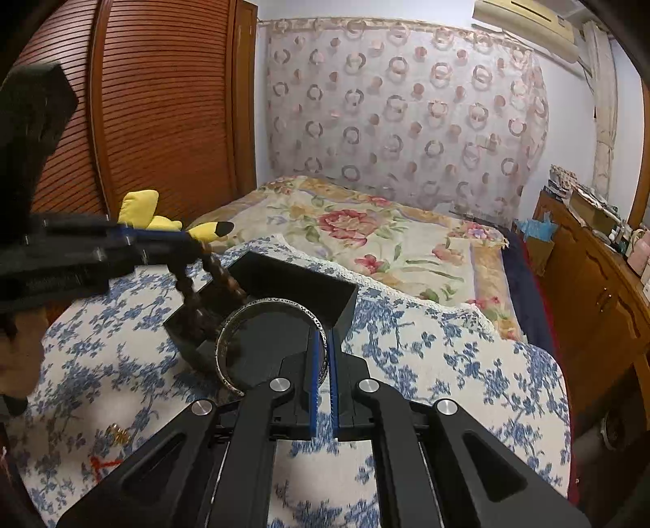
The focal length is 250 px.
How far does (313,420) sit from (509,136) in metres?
2.072

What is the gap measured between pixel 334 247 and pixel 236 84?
0.990m

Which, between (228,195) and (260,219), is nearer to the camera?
(260,219)

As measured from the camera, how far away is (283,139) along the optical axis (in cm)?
195.0

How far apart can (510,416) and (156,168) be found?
1160 millimetres

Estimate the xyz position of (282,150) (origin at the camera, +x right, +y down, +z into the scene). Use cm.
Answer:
(-36.8, -109.9, 201.5)

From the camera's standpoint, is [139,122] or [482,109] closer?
[139,122]

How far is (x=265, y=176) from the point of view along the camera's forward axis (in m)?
2.204

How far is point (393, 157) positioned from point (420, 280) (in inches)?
53.39

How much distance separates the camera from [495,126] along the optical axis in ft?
4.113

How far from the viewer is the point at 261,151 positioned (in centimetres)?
204.3

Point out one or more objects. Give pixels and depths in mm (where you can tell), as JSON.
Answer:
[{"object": "box", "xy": [284, 280], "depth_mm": 259}, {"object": "small gold trinket", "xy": [116, 435]}, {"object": "silver engraved bangle", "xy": [222, 345]}, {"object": "cloth", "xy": [447, 366], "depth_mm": 218}]

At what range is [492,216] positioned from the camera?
63.75 inches

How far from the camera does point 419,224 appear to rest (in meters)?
1.095

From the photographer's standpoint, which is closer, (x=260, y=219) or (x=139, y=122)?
(x=139, y=122)

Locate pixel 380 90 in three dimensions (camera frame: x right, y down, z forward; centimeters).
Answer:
(42.3, -136.9, 146.2)

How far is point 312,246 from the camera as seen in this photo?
2.946ft

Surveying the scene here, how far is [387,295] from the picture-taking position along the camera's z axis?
683 millimetres
